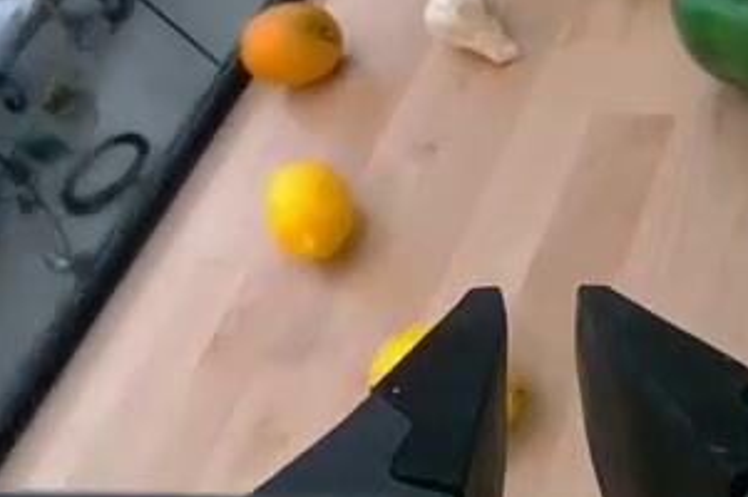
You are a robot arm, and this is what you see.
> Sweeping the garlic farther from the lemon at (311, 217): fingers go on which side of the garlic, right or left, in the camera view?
Left
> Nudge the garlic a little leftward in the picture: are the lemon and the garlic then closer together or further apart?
Closer together
